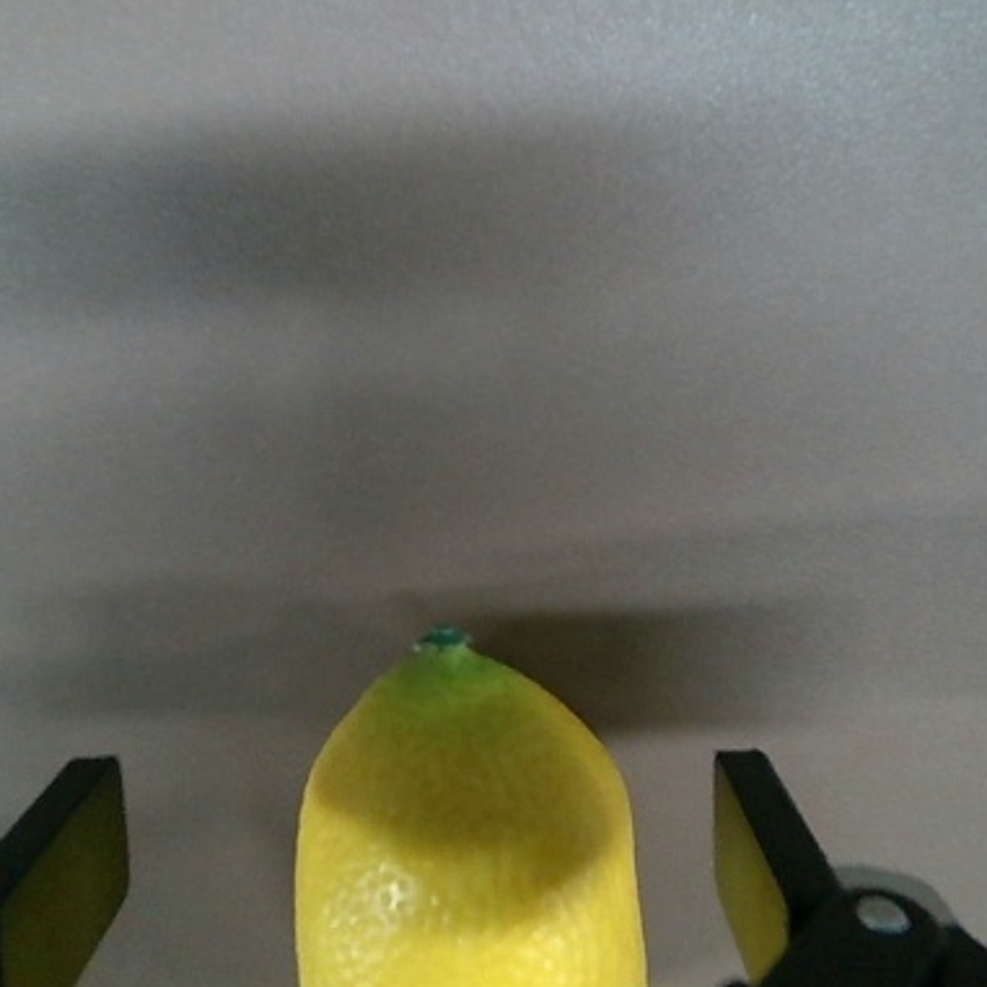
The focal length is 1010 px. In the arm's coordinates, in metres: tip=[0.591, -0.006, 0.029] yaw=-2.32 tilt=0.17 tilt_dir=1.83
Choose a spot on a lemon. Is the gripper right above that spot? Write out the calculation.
Lemon: at (470, 856)
Where the gripper would land: (422, 767)
Error right in the image ≈ 0.011 m
Error up in the image ≈ 0.003 m
Image right, in the arm's axes = (cos(yaw), sin(yaw)) = (cos(-2.32), sin(-2.32)) = (-0.681, -0.732)
Image up, in the arm's axes = (-sin(yaw), cos(yaw)) = (0.732, -0.681)
Move = error right × image right + error up × image up = 0.011 × (-0.681, -0.732) + 0.003 × (0.732, -0.681) = (-0.005, -0.010) m
Goal = tip + move = (0.591, -0.006) + (-0.005, -0.010) = (0.586, -0.016) m
Length of the move = √((-0.005)² + (-0.010)²) = 0.011 m
Lined up (within 0.02 m)? 0.011 < 0.02, so yes
